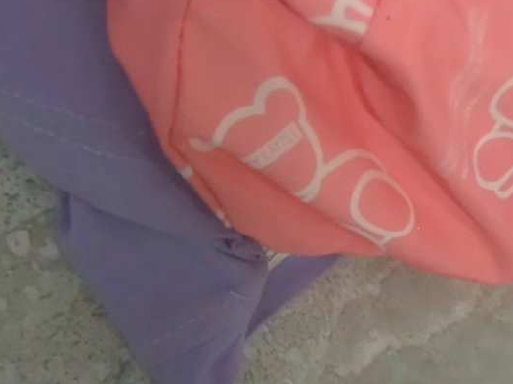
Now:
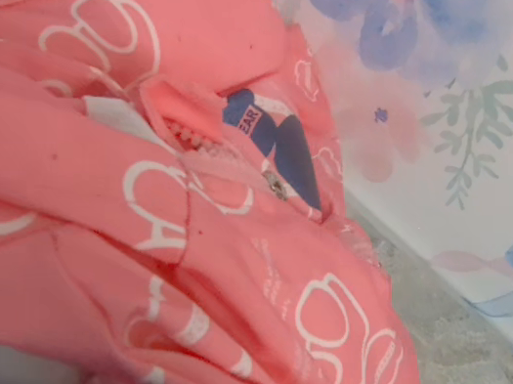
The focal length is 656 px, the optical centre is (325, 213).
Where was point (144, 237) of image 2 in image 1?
moved
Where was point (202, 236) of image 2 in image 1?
moved
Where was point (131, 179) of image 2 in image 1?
moved
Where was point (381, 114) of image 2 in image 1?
out of view
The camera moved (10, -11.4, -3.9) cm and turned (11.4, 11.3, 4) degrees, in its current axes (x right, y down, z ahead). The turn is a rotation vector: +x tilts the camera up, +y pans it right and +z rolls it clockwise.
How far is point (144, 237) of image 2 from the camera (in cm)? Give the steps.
Match in image 1: it moved, so can't triangulate
Depth by eye: about 17.2 cm
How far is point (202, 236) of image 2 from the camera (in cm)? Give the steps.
Match in image 1: it moved, so can't triangulate
Depth by eye: about 18.1 cm
